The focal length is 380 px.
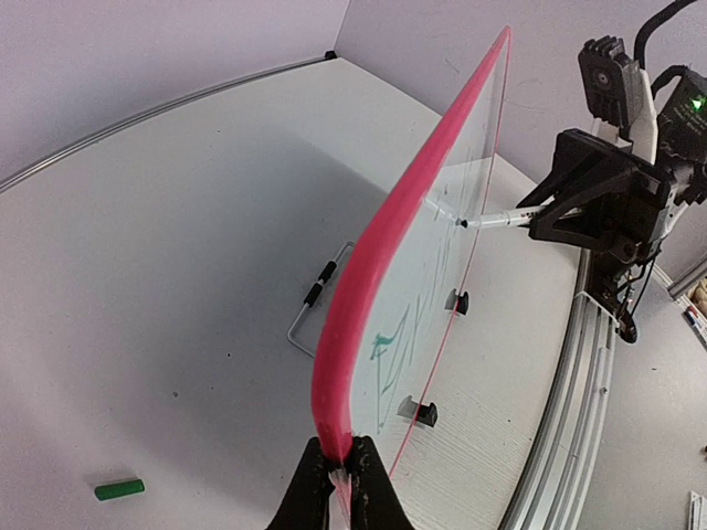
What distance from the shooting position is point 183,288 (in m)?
0.364

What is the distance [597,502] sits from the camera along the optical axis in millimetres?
319

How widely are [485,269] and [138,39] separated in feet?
2.031

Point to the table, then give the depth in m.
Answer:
(200,221), 0.423 m

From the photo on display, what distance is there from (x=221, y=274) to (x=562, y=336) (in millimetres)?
474

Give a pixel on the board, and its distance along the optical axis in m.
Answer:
(376, 254), 0.063 m

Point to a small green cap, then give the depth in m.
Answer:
(117, 488), 0.225 m

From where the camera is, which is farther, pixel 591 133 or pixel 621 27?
pixel 591 133

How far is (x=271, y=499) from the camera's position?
0.267 meters

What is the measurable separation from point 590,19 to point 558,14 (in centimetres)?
6.6

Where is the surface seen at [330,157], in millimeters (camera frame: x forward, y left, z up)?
(569, 20, 156)

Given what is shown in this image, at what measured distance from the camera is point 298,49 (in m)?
0.780

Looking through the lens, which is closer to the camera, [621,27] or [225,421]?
[225,421]

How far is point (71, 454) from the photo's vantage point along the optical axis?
0.231 meters

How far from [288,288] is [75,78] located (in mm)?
423

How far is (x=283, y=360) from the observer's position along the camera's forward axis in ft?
1.150

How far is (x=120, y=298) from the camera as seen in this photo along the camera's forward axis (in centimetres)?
33.4

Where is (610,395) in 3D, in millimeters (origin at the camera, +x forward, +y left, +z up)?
(427, -387, -200)

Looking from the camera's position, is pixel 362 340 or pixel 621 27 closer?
pixel 362 340

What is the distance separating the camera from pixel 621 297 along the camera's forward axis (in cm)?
55.4
